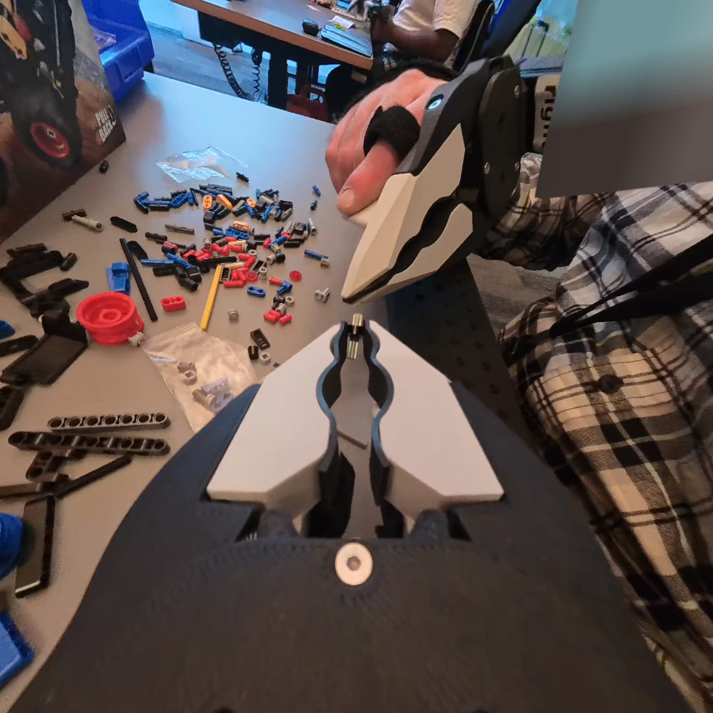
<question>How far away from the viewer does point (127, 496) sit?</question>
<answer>Point (127, 496) has a depth from the camera of 0.154 m.</answer>
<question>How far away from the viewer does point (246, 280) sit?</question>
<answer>Point (246, 280) has a depth from the camera of 0.257 m.</answer>
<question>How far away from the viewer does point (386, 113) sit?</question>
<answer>Point (386, 113) has a depth from the camera of 0.155 m.</answer>
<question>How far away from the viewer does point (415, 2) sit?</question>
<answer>Point (415, 2) has a depth from the camera of 1.156 m.</answer>
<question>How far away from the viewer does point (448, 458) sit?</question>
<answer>Point (448, 458) has a depth from the camera of 0.071 m.</answer>
